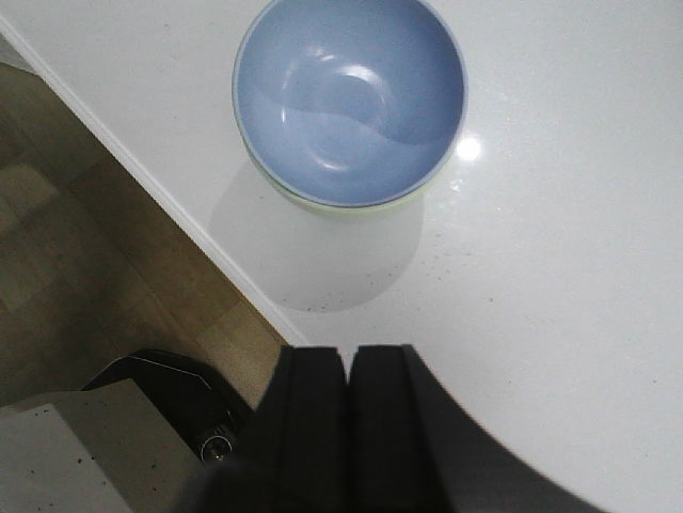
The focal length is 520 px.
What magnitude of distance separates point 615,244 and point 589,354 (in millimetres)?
78

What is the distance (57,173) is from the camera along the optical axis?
46.22 inches

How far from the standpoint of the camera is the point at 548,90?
1.293ft

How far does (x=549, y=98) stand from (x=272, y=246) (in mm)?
231

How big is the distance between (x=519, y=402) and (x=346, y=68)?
23.9 cm

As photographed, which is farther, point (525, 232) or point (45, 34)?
point (45, 34)

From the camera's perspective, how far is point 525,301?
1.107ft

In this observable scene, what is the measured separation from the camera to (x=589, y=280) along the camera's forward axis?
343 millimetres

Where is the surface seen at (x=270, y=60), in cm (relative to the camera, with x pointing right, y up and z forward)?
(-4.1, 11.2, 32.3)

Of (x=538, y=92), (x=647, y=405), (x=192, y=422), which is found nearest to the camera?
(x=647, y=405)

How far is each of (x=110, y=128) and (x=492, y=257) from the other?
28.3 cm

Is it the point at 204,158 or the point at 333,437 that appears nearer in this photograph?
the point at 333,437

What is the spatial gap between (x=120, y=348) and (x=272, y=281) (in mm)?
818

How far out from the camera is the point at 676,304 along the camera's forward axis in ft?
1.107

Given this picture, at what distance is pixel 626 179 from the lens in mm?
368

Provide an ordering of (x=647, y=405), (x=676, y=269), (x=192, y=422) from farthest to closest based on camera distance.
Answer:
(x=192, y=422)
(x=676, y=269)
(x=647, y=405)

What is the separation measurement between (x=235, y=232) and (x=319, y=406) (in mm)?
274

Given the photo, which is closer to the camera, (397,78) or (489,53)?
(397,78)

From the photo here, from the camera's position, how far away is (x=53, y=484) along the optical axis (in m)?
0.555

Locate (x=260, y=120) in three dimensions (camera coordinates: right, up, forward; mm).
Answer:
(-47, 76, 324)

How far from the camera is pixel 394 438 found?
85mm

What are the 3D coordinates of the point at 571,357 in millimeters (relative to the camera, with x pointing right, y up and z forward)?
(144, -70, 326)

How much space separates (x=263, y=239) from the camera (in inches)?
13.84
